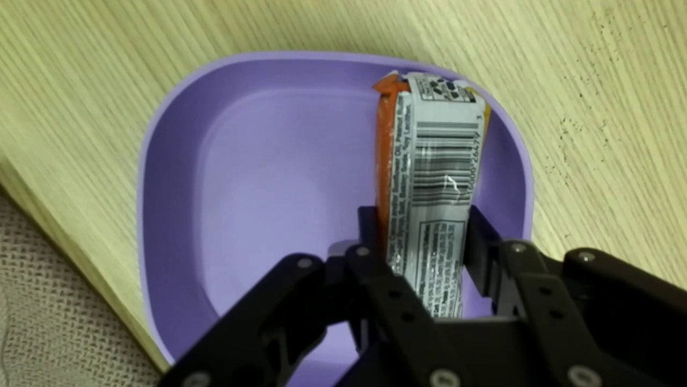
Which is nearer to us in this shot, point (x=477, y=133) or point (x=202, y=34)?
Point (x=477, y=133).
point (x=500, y=342) further than 200 mm from cam
No.
How far does point (x=188, y=148) lie from the point of view of this shot? (Unit: mm)
About 198 mm.
Depth reading at point (x=352, y=106)? (Unit: mm)
About 199 mm.
I want to know how far point (x=34, y=135) is from the camera. (Unit: mm)
About 215 mm.
Measure how far point (x=188, y=148) and point (x=46, y=42) are from each other. (Unit: mm)
About 94 mm.
